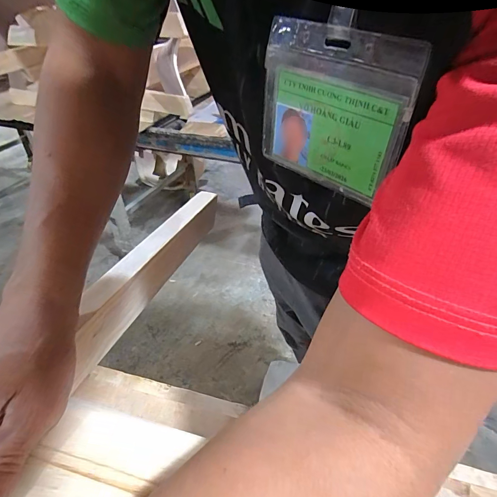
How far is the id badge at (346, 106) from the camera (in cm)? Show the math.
Opposite edges: (354, 9), (299, 174)
Physical size ~ 10.0 cm
Apparent size = sqrt((354 - 299)**2 + (174 - 9)**2) = 174 px
Focal length ~ 330 px
Depth = focal length * physical size / apparent size = 330 * 10.0 / 174 = 19.0 cm
